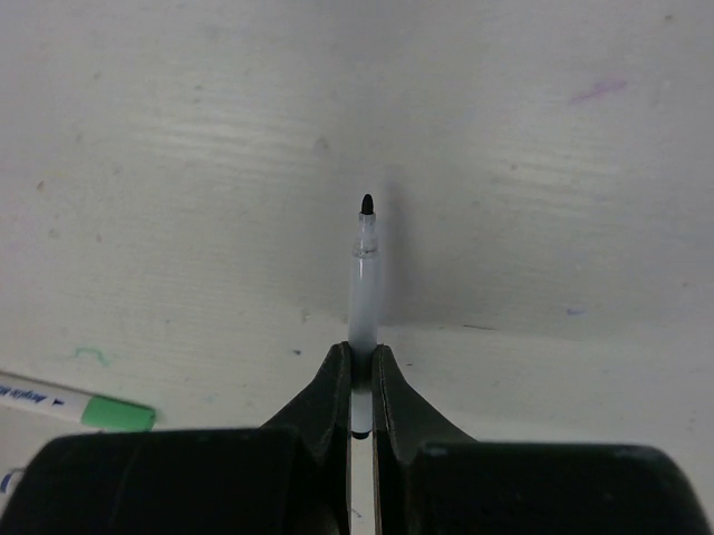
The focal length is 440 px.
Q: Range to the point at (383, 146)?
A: Roughly 5.0 in.
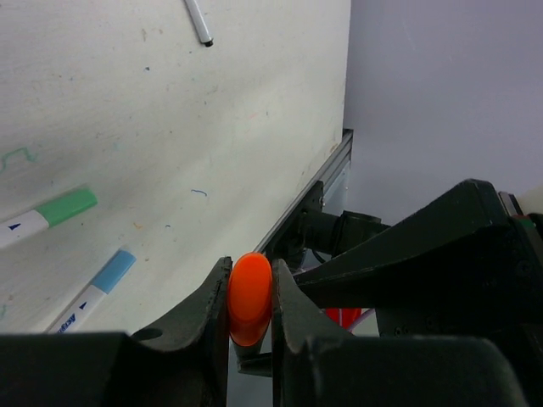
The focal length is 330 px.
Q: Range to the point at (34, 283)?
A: Roughly 7.3 in.
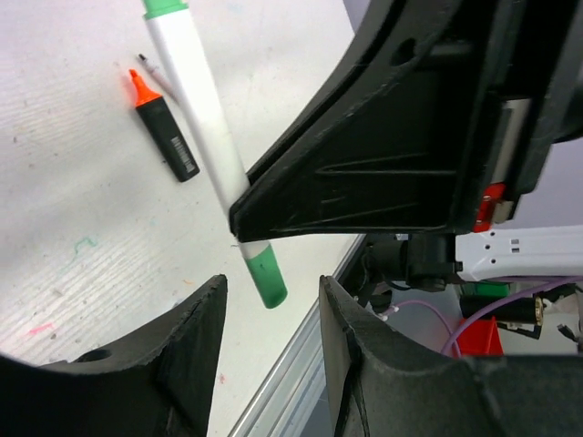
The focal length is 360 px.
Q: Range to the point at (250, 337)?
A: Roughly 14.8 in.
